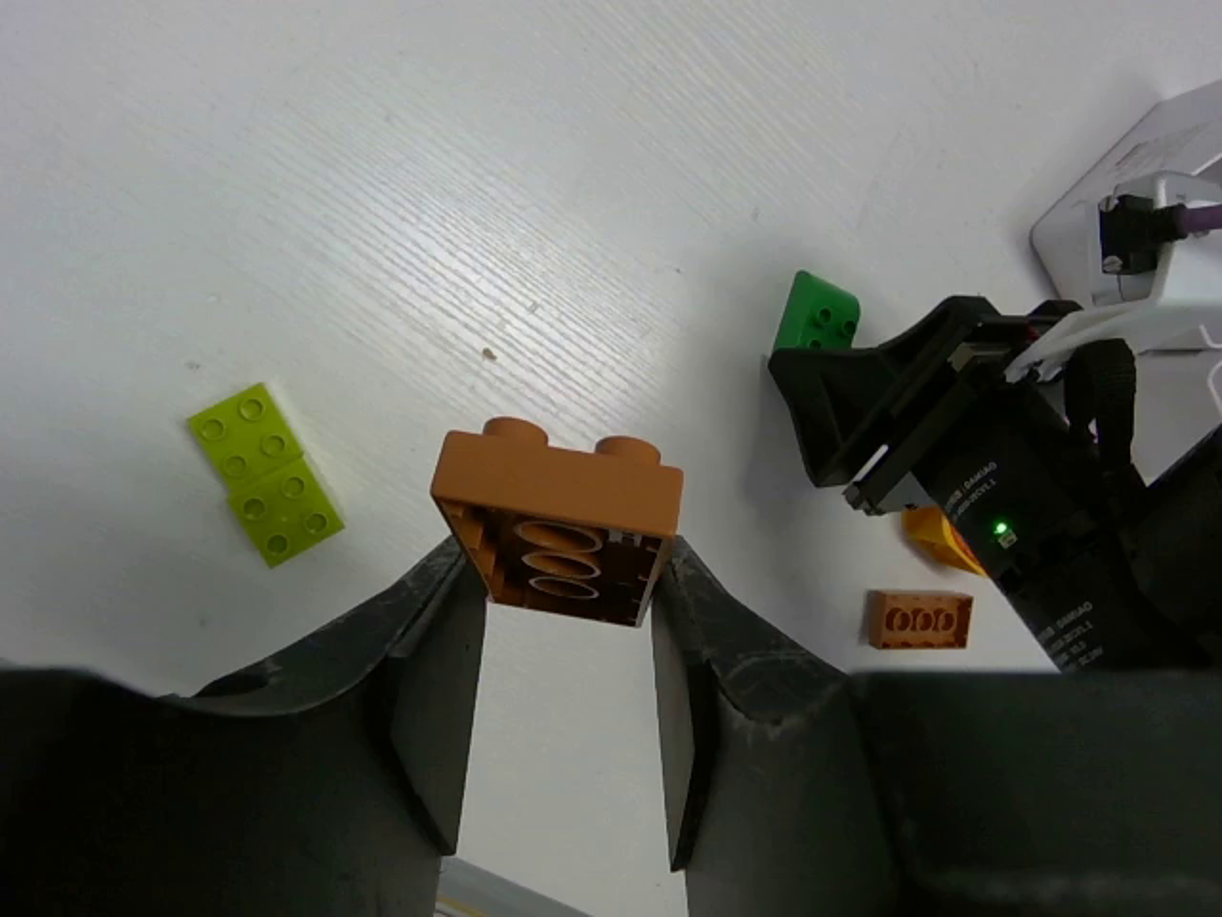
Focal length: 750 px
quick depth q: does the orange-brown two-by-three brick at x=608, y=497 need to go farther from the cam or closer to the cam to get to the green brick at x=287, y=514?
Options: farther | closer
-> farther
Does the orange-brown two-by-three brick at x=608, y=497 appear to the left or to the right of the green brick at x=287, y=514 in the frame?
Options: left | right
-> right
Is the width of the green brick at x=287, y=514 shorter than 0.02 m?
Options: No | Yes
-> No
